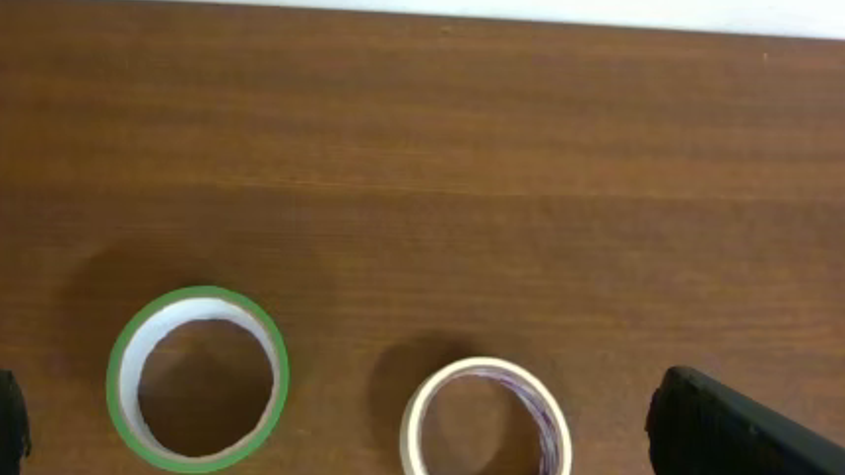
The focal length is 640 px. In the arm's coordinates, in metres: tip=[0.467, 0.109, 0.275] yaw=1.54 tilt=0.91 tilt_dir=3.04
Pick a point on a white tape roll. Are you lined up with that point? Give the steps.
White tape roll: at (493, 369)
Where the gripper would land if it went straight down: (293, 460)
Error right in the image ≈ 0.111 m
Error up in the image ≈ 0.048 m
Image right, in the arm's axes = (cos(yaw), sin(yaw)) = (cos(1.54), sin(1.54)) = (0.031, 1.000)
Image up, in the arm's axes = (-sin(yaw), cos(yaw)) = (-1.000, 0.031)
Move = error right × image right + error up × image up = 0.111 × (0.031, 1.000) + 0.048 × (-1.000, 0.031) = (-0.045, 0.112) m
Goal = tip + move = (0.467, 0.109) + (-0.045, 0.112) = (0.422, 0.221) m
Distance to move = √((-0.045)² + 0.112²) = 0.121 m
Lined up (within 0.02 m)? 0.121 ≥ 0.02, so no
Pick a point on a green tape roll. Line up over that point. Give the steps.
Green tape roll: at (199, 302)
Where the gripper would land if it went straight down: (293, 460)
Error right in the image ≈ -0.052 m
Error up in the image ≈ 0.074 m
Image right, in the arm's axes = (cos(yaw), sin(yaw)) = (cos(1.54), sin(1.54)) = (0.031, 1.000)
Image up, in the arm's axes = (-sin(yaw), cos(yaw)) = (-1.000, 0.031)
Move = error right × image right + error up × image up = -0.052 × (0.031, 1.000) + 0.074 × (-1.000, 0.031) = (-0.076, -0.050) m
Goal = tip + move = (0.467, 0.109) + (-0.076, -0.050) = (0.391, 0.059) m
Distance to move = √((-0.076)² + (-0.050)²) = 0.091 m
Already lined up (within 0.02 m)? 0.091 ≥ 0.02, so no
